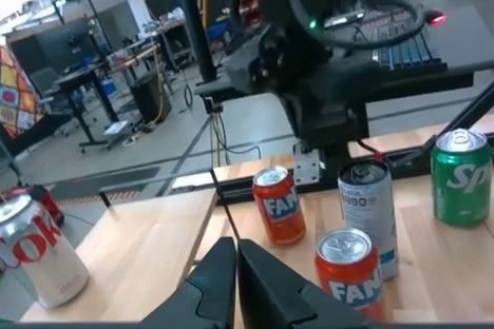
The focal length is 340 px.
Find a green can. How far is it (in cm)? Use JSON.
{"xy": [462, 152], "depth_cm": 41.6}
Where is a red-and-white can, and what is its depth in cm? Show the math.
Position in the image: (276, 194)
Endpoints: (268, 167), (288, 243)
Apparent span = sqrt((288 - 268)^2 + (243 - 167)^2) = 79 px
Physical span ≈ 12.5 cm
Depth = focal length * physical span / apparent span = 340 * 12.5 / 79 = 53.8 cm
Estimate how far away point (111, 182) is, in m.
3.287
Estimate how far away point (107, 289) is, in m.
0.390
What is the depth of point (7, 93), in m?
5.108
